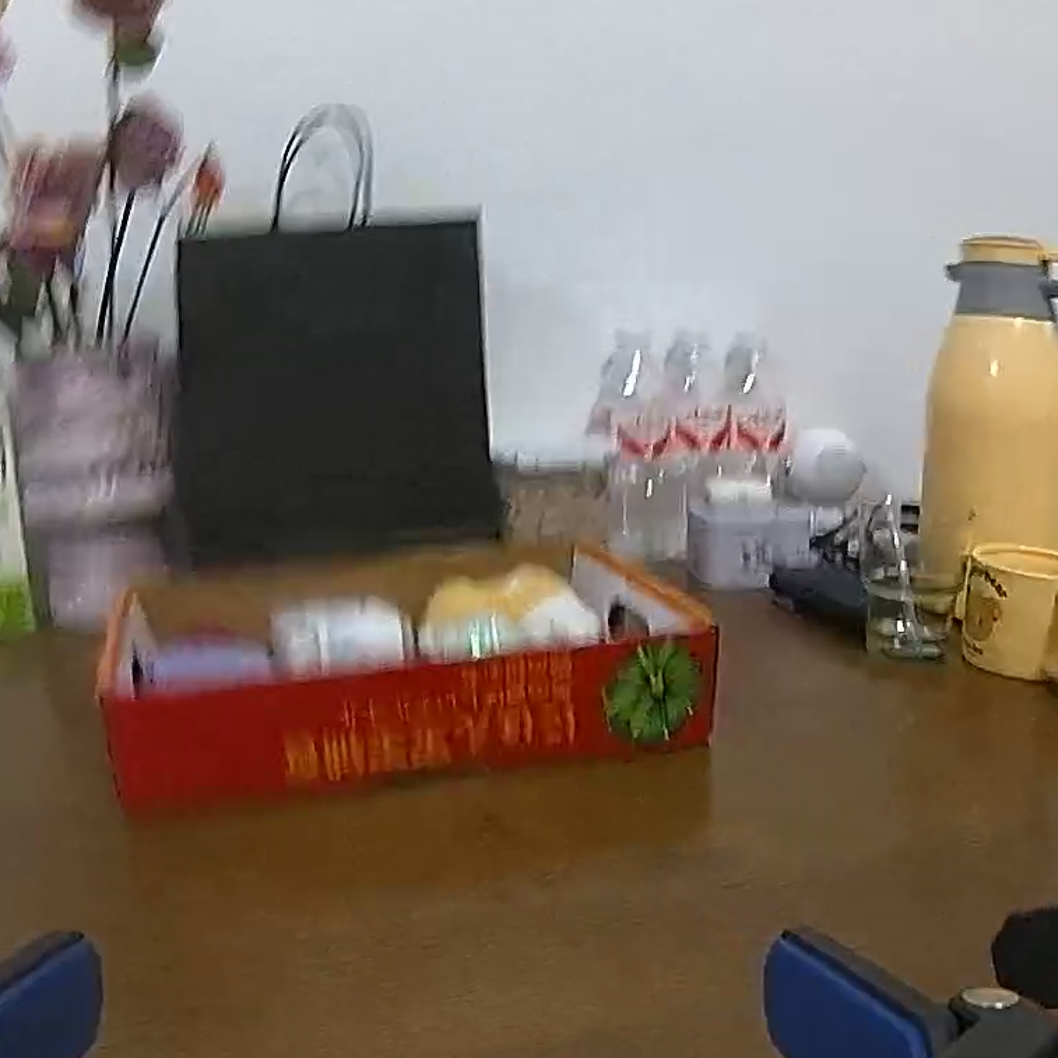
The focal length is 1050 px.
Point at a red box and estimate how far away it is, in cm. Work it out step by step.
Location: (640, 695)
Edges: (100, 700), (717, 633)
Size in the image = √((717 − 100)² + (700 − 633)²) = 621 px
Actual size ≈ 32.3 cm
Depth = focal length × actual size ÷ size in the image = 1050 × 32.3 ÷ 621 = 54.6 cm
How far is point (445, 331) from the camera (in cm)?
82.0
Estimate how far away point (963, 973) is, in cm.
35.9
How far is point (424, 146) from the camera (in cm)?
86.4
